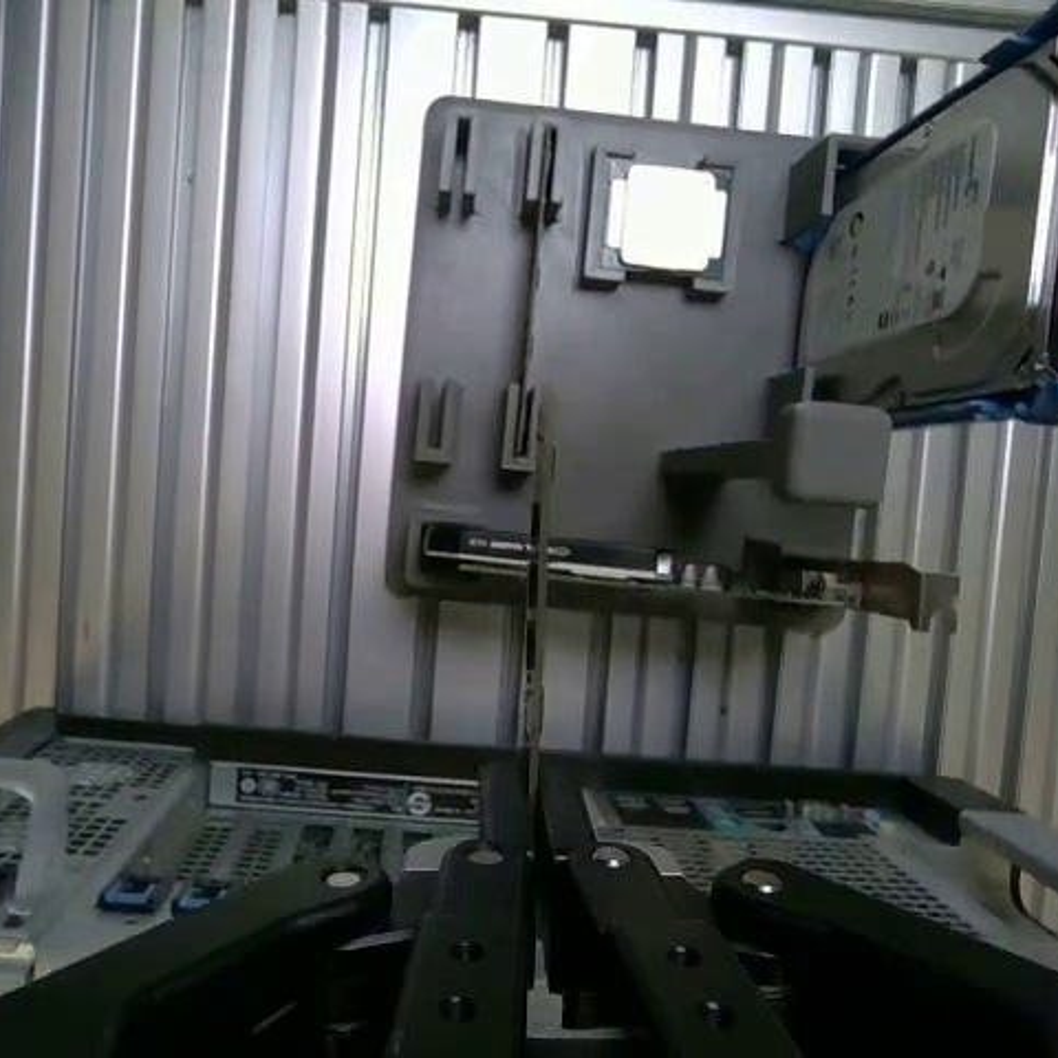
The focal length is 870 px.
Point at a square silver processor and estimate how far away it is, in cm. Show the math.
Pixel: (668, 210)
Edge pixels: (610, 214), (726, 224)
Apparent span = sqrt((726 - 610)**2 + (224 - 214)**2) = 116 px
Physical span ~ 5.0 cm
Depth = focal length * physical span / apparent span = 870 * 5.0 / 116 = 37.5 cm
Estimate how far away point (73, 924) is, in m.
0.230
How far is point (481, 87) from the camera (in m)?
0.377
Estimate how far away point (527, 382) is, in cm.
36.4
